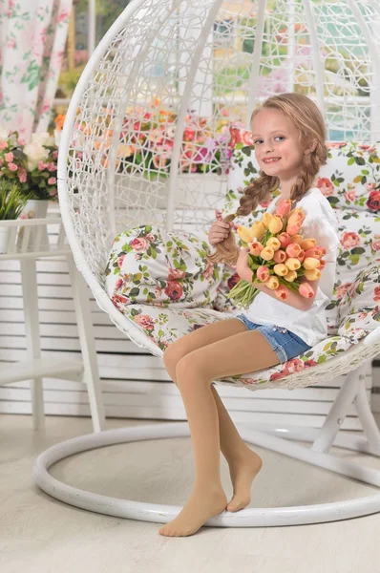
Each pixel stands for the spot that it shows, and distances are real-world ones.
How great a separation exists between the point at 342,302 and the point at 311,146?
471mm

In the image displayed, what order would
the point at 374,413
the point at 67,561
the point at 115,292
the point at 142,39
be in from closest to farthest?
the point at 67,561, the point at 115,292, the point at 142,39, the point at 374,413

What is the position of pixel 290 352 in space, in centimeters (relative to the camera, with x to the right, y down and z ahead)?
(22, 15, 196)

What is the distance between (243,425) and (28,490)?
0.79m

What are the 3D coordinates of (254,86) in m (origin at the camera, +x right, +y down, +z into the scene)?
(0.21, -0.65, 2.86)

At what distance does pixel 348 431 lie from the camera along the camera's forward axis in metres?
2.88

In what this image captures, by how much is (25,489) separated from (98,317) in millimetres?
876

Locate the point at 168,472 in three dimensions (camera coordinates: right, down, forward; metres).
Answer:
(-0.06, 0.49, 2.35)

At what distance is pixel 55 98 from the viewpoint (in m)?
3.60

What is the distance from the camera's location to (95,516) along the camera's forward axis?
201cm

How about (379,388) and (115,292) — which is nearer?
(115,292)

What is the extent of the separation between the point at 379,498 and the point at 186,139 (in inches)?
57.1

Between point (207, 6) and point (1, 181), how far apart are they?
810mm

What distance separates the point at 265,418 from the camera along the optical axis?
2.88 metres

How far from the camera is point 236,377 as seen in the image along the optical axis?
6.54 feet

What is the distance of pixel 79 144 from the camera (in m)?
2.44

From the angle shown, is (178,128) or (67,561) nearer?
(67,561)

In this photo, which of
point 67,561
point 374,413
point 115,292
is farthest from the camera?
point 374,413

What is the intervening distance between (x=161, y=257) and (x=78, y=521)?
26.8 inches

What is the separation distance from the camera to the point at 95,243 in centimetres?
237

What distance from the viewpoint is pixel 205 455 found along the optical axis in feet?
6.17

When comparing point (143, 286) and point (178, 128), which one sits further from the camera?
point (178, 128)

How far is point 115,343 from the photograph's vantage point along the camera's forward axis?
2.96 meters
